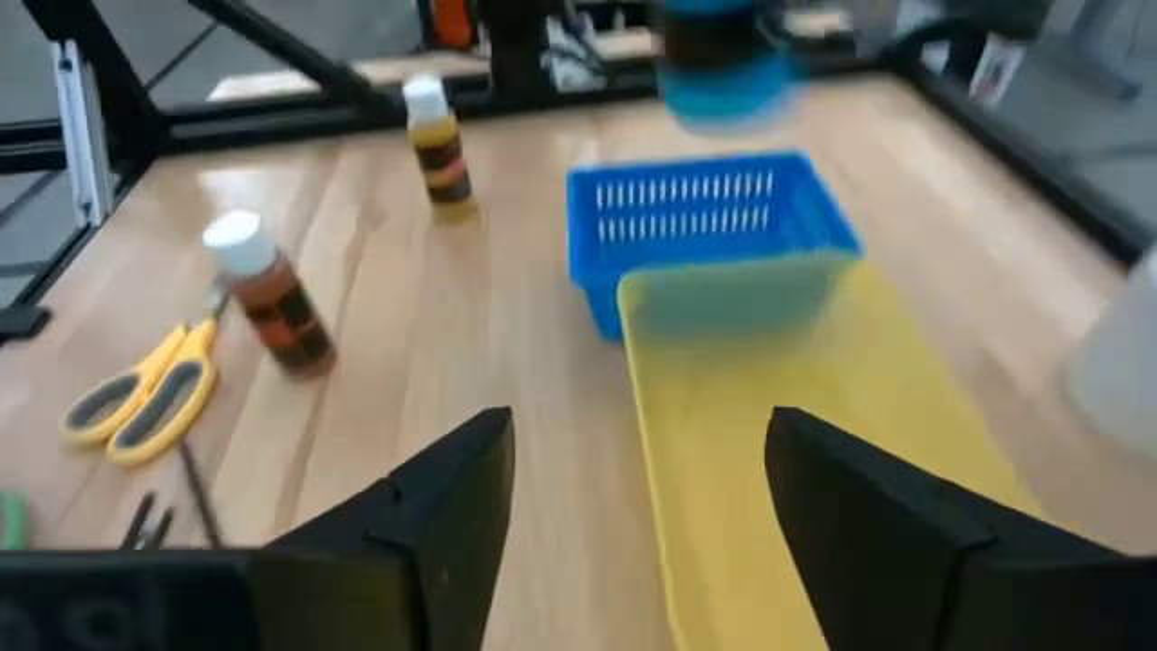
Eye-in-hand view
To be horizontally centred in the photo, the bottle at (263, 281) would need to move right.
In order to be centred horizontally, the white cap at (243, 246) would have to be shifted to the right.
